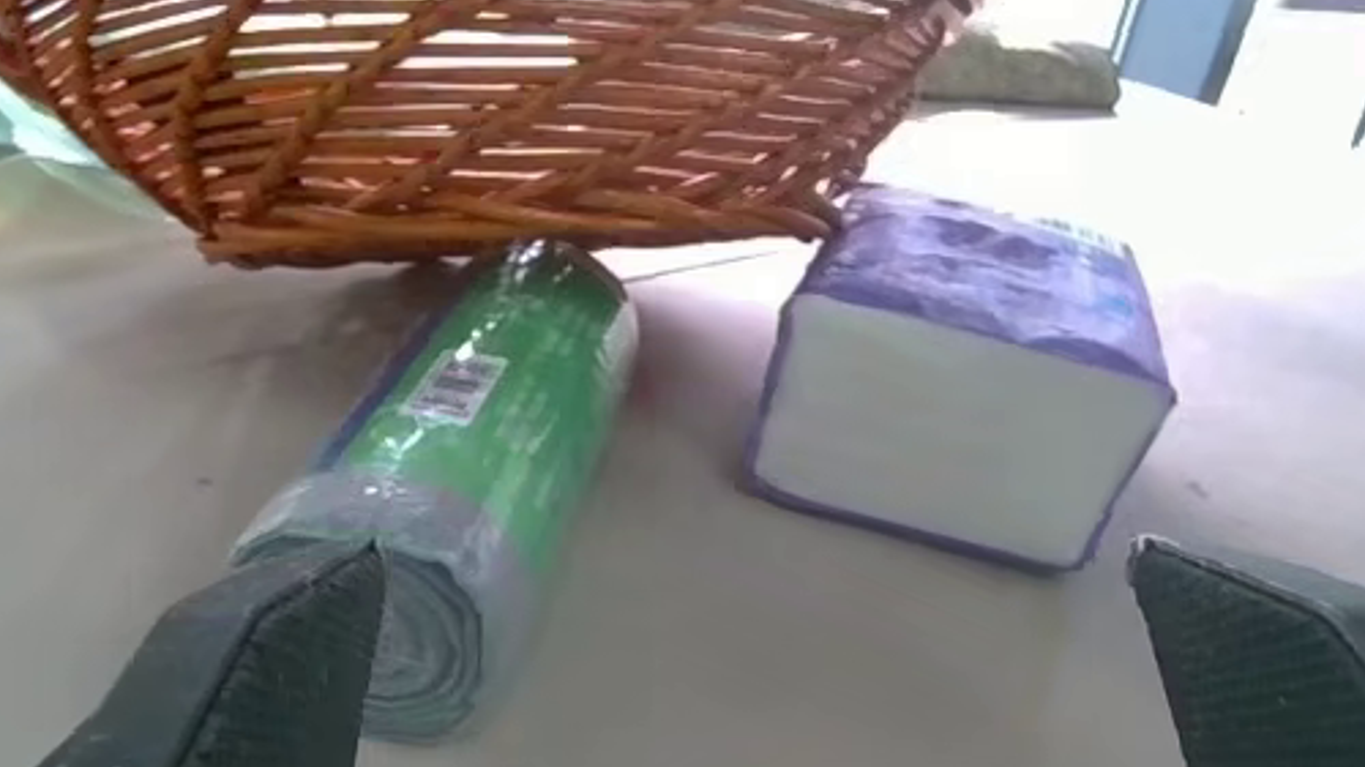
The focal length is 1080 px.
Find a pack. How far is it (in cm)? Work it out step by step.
Location: (965, 378)
Endpoints: (779, 326), (1160, 425)
Apparent size = sqrt((1160 - 779)^2 + (425 - 326)^2) = 394 px
Actual size ≈ 8.5 cm
Distance = focal length * actual size / apparent size = 1080 * 8.5 / 394 = 23.3 cm
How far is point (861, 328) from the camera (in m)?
0.24
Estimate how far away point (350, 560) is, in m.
0.09
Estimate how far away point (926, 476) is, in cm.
25.3
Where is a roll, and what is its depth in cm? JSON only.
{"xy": [451, 473], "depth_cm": 18.3}
